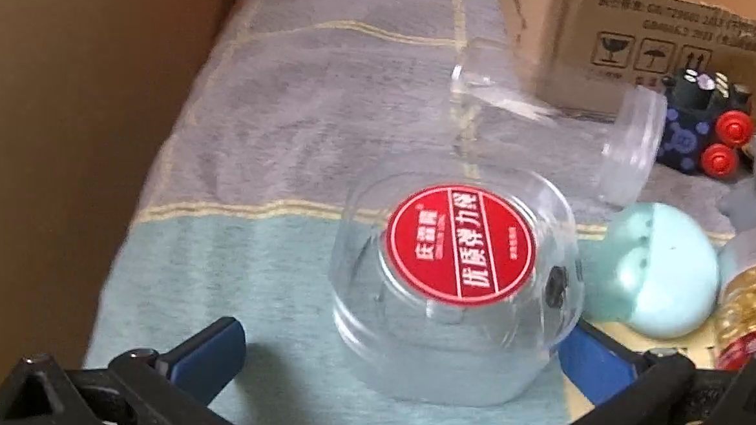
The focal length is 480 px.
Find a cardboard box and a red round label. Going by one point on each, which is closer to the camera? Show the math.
Cardboard box: at (610, 0), depth ≈ 18.9 cm
Red round label: at (460, 245), depth ≈ 13.2 cm
Depths: 13.2 < 18.9
Answer: red round label
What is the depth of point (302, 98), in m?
0.24
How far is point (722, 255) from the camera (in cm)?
15.7
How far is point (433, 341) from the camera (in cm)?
12.1
